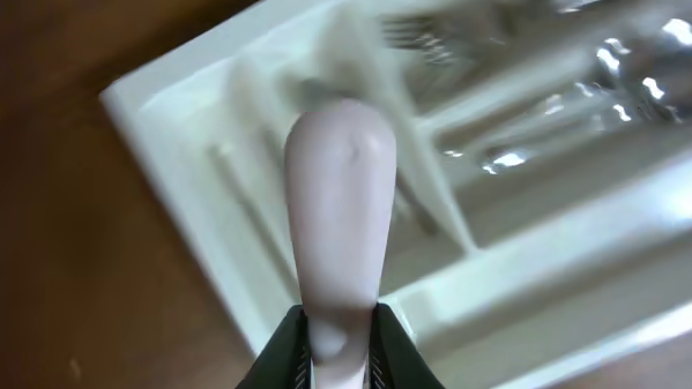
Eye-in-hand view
### 3.3 cm: is the white utensil handle seen at (340, 218) farther than that from the camera?
Yes

### Range to the spot at pixel (491, 254)? Give it in centimetres.
Depth: 31.2 cm.

### Camera-to-spot at pixel (284, 257) range? Give it in centimetres.
Its depth is about 31.6 cm.

